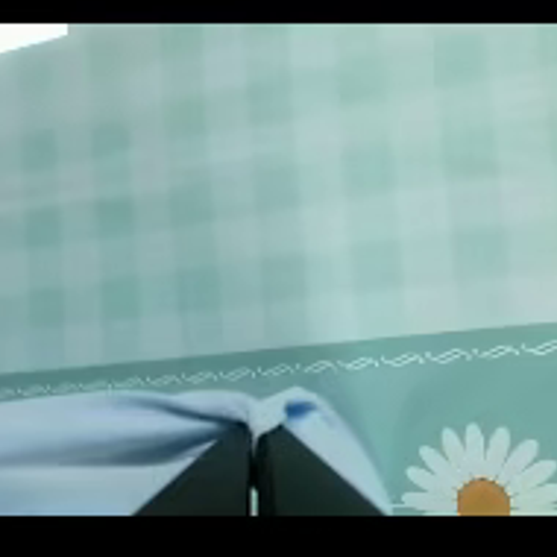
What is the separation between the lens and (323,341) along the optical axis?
1.812ft

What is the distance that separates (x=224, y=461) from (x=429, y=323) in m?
0.40

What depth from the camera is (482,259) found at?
526 millimetres

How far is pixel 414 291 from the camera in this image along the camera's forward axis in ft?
1.76

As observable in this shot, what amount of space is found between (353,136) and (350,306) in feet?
0.47

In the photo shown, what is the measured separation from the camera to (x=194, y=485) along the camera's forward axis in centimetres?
14.3

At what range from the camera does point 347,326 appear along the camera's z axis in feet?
1.80

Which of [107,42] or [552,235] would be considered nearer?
[552,235]

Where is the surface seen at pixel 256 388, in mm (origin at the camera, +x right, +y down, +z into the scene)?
(-19, 93, 564)

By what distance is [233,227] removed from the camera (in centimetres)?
58.9

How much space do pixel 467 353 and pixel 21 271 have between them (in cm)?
41.9

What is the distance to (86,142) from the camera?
645 mm

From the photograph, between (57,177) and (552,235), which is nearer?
(552,235)

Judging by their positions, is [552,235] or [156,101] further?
[156,101]

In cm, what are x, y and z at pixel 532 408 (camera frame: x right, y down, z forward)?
(18.6, 9.6, 50.0)

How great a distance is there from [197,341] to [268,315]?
0.07 m

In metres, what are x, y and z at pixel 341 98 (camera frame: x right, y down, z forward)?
(0.053, -0.153, 0.583)

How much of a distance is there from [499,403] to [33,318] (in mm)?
424

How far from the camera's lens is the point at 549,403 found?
497 mm

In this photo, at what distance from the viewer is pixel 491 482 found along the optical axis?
0.50 meters

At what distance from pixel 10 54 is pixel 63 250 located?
0.704 ft
